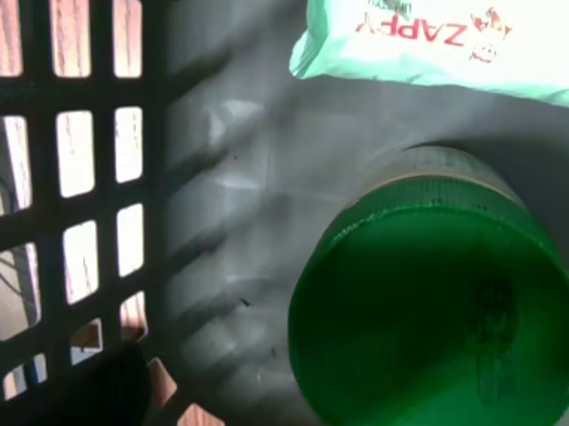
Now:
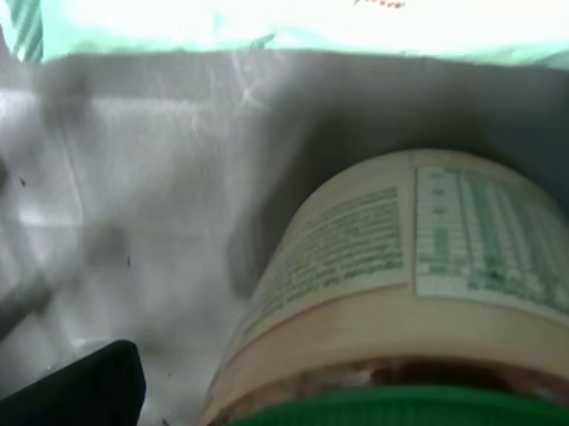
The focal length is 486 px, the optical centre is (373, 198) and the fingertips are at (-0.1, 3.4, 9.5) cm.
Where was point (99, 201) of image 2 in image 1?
[278, 174]
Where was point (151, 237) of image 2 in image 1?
[304, 200]
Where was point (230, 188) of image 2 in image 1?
[359, 171]
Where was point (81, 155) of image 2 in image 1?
[276, 144]
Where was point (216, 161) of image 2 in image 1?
[357, 153]
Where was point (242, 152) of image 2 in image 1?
[372, 149]
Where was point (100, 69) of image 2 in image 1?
[305, 94]
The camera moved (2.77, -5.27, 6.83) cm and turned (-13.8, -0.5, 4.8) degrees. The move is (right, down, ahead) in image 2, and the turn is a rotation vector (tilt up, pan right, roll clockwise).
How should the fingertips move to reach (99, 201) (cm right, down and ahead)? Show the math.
Same point in image 1: (278, 174)
Lens distortion: small
With the camera's turn undone = (278, 174) rotated by (13.8, 0.5, -4.8) degrees = (272, 62)
Disparity in x = 272 - 99 = 173 px
Pixels from centre = 272 - 373 = -101 px
Depth = (focal length * move right - pixels from centre * move ahead) / disparity = (486 * 2.77 - (-101) * 6.83) / 173 = (1346.22 - (-689.83)) / 173 = 2036.05 / 173 = 11.8 cm
Right of the camera = (x - centre x) * depth / focal length = (99 - 373) * 11.8 / 486 = -6.7 cm
Down from the camera = (y - centre y) * depth / focal length = (201 - 198) * 11.8 / 486 = 0.1 cm
Offset = (right, down, depth) - fingertips = (-6.7, 0.1, 11.8) - (-0.1, 3.4, 9.5) = (-6.6, -3.3, 2.3) cm
Would closing now pinch that exact spot? no
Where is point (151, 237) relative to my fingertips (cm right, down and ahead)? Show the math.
Same point in image 1: (304, 200)
Lens distortion: small
With the camera's turn undone = (304, 200) rotated by (13.8, 0.5, -4.8) degrees = (302, 87)
Disparity in x = 302 - 151 = 151 px
Pixels from centre = 302 - 373 = -71 px
Depth = (focal length * move right - pixels from centre * move ahead) / disparity = (486 * 2.77 - (-71) * 6.83) / 151 = (1346.22 - (-484.93)) / 151 = 1831.15 / 151 = 12.1 cm
Right of the camera = (x - centre x) * depth / focal length = (151 - 373) * 12.1 / 486 = -5.5 cm
Down from the camera = (y - centre y) * depth / focal length = (237 - 198) * 12.1 / 486 = 1.0 cm
Offset = (right, down, depth) - fingertips = (-5.5, 1.0, 12.1) - (-0.1, 3.4, 9.5) = (-5.4, -2.4, 2.6) cm
Would closing now pinch that exact spot? no
